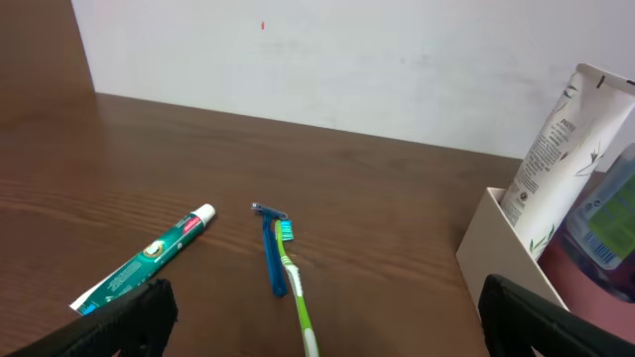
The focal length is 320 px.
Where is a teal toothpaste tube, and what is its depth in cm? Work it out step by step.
Position in the image: (140, 268)
Edges: (138, 253), (154, 273)
Size in the image = √((154 − 138)² + (273 − 253)²) = 26 px
True size ≈ 2.4 cm
Depth = focal length × true size / size in the image = 320 × 2.4 / 26 = 29.5 cm
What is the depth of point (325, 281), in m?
0.311
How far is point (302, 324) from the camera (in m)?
0.258
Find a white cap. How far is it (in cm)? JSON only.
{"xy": [205, 211], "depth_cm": 34.7}
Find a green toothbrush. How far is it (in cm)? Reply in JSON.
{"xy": [283, 228], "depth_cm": 35.3}
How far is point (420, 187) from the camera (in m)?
0.474
